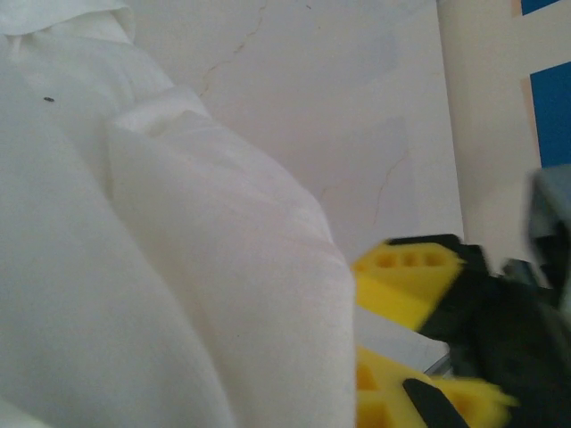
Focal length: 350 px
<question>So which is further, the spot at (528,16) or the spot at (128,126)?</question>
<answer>spot at (528,16)</answer>
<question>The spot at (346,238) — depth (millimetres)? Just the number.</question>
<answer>401</answer>
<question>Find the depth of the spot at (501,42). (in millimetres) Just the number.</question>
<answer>666</answer>
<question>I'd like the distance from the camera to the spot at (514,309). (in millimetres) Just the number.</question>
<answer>160</answer>
